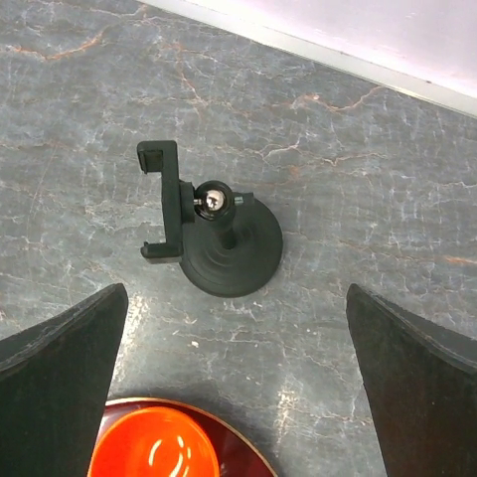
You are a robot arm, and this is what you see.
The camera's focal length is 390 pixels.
| lateral correction for the orange bowl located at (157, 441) | left |
| depth to the round glossy red tray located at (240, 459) | 14 in |
